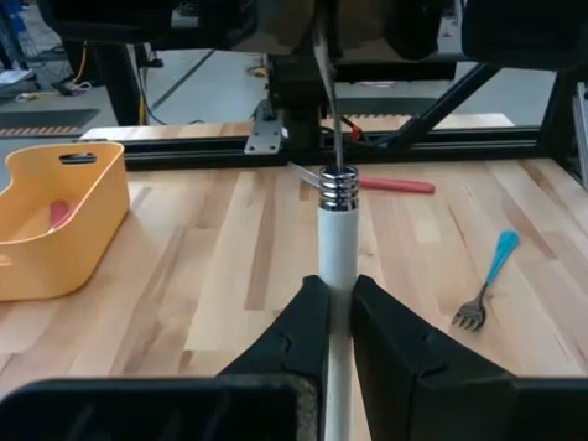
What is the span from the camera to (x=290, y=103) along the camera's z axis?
547 millimetres

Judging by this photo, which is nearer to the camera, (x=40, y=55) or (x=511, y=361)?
(x=511, y=361)

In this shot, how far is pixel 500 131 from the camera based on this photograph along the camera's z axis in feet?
1.964

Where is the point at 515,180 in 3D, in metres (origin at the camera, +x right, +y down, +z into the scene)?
(0.293, -0.053, 0.521)

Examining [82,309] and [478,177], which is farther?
[478,177]

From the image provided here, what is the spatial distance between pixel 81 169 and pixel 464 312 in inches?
18.64

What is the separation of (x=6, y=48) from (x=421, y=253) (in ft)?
16.176

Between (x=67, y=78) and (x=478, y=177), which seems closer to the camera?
(x=478, y=177)

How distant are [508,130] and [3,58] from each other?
4685mm

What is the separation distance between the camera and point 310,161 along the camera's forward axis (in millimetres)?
582

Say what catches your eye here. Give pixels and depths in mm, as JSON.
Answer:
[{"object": "white-handled utensil", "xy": [337, 233], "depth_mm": 95}, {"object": "white handle", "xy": [337, 273], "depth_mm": 97}]

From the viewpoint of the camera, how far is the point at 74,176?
51.4 centimetres

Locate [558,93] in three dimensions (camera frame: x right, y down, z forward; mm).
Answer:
(352, -169, 521)

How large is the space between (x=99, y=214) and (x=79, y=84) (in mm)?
4183

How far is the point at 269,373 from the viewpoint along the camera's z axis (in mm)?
58

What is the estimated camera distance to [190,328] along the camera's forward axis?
1.146 ft

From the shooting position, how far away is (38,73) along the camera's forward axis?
13.177 feet

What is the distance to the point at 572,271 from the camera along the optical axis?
37.6 cm
